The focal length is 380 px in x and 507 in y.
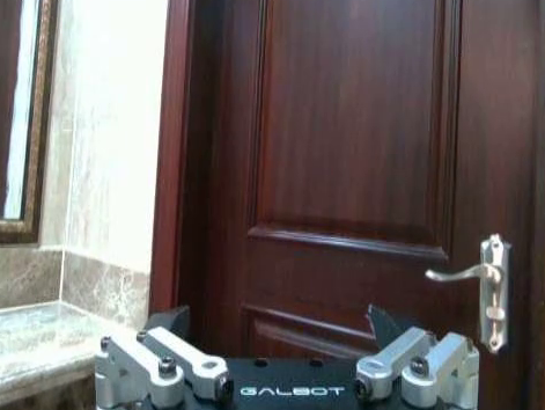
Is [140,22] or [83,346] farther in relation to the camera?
[140,22]

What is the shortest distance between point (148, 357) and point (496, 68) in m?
0.705

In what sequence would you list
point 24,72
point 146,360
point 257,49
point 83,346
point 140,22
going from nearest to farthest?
point 146,360, point 83,346, point 257,49, point 140,22, point 24,72

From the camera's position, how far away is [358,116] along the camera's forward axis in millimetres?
777

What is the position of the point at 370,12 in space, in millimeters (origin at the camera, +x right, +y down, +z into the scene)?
(201, -297, 773)

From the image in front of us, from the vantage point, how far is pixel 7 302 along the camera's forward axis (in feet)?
3.103

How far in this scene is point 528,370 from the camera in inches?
22.73

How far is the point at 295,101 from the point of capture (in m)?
0.850

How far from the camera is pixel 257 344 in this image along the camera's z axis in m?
0.867

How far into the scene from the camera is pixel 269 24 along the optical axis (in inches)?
35.17

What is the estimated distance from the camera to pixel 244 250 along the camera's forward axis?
0.896 m

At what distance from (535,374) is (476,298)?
127 mm

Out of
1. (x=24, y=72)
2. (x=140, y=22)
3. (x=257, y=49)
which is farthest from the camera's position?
(x=24, y=72)

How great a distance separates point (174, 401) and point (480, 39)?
2.376 feet

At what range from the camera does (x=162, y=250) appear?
0.872 metres

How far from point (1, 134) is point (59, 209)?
64.3 centimetres

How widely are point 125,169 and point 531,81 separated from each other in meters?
0.891

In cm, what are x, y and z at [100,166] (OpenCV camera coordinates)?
(-48.2, -8.2, 103.7)

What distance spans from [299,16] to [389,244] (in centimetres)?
43.0

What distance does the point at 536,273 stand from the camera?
0.559 meters

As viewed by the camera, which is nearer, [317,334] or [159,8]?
[317,334]

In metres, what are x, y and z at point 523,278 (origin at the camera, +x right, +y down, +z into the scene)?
(0.401, 0.088, 0.616)

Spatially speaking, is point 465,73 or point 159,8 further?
point 159,8
